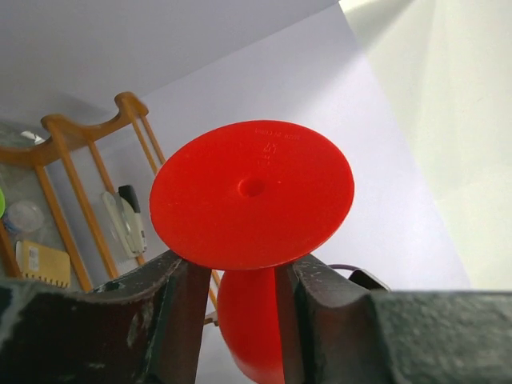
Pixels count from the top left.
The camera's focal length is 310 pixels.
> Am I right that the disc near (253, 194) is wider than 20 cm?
no
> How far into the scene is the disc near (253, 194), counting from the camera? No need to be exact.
11 cm
